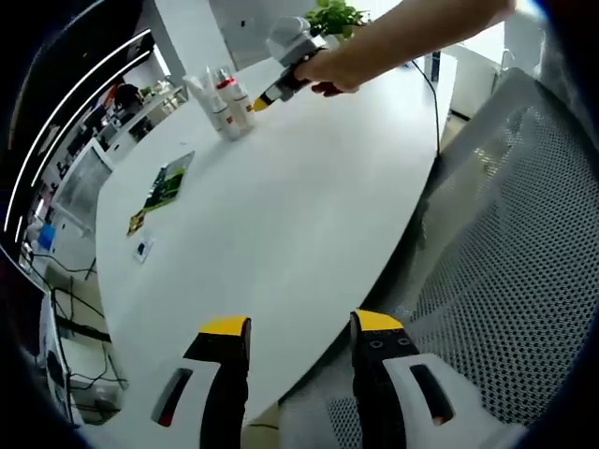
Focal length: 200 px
the spot at pixel [224, 235] distance to camera (cm): 26.1
the spot at pixel [224, 235] distance from the spot at pixel [391, 71] (cm): 75.8
the spot at pixel [187, 311] distance to camera (cm): 21.1
dist the spot at pixel [227, 215] to the spot at pixel [346, 103] (cm): 35.8
measured depth of the spot at pixel [229, 214] (cm): 27.8
far object the spot at pixel [172, 163] vs the spot at pixel [391, 71]: spot at pixel [391, 71]
est. distance the spot at pixel [229, 214] to the spot at pixel [187, 311] (cm): 15.1
the spot at pixel [227, 215] depth from viewpoint (cm): 27.8
